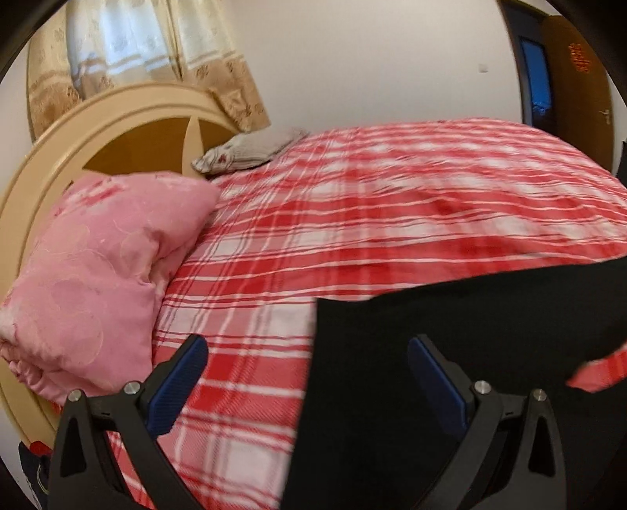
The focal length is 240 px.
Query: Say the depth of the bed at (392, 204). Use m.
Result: 0.379 m
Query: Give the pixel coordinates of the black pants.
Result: (451, 334)
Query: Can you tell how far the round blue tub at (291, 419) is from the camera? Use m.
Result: No round blue tub in view
